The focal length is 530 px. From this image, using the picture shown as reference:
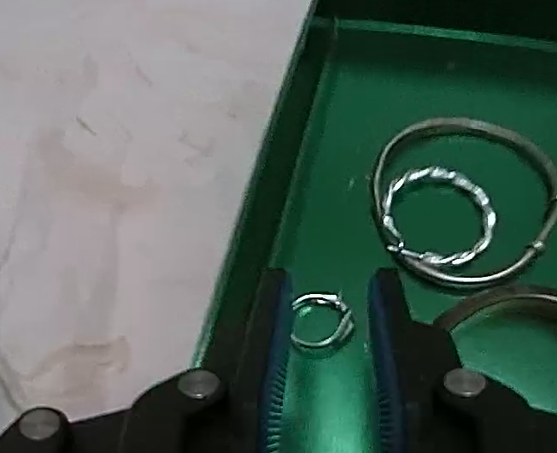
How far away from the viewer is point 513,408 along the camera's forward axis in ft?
0.237

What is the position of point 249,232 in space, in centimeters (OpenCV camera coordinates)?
(-0.8, 0.2, 15.0)

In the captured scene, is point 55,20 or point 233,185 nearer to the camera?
point 233,185

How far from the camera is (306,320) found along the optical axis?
0.530 ft

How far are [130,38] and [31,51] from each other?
58 millimetres

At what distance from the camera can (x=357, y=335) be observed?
0.516 ft

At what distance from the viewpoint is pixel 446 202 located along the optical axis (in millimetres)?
176

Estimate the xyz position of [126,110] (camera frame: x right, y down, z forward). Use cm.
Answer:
(-6.4, -4.6, 20.9)

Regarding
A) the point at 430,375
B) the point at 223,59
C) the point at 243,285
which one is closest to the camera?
the point at 430,375

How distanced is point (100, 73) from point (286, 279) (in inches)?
6.27

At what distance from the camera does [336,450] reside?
140 mm

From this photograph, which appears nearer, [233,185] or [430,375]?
[430,375]

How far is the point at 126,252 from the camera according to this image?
0.174 m

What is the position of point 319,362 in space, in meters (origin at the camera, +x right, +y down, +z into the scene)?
(0.012, 0.041, 0.155)

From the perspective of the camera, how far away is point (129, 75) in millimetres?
221

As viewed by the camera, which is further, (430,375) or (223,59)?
(223,59)

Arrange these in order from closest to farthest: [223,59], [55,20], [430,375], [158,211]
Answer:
[430,375], [158,211], [223,59], [55,20]

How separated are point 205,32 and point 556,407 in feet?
0.689

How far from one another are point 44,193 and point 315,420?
129 millimetres

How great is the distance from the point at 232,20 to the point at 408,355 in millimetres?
193

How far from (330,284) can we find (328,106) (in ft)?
0.252

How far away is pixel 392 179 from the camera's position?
0.183 metres

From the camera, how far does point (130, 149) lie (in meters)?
0.197
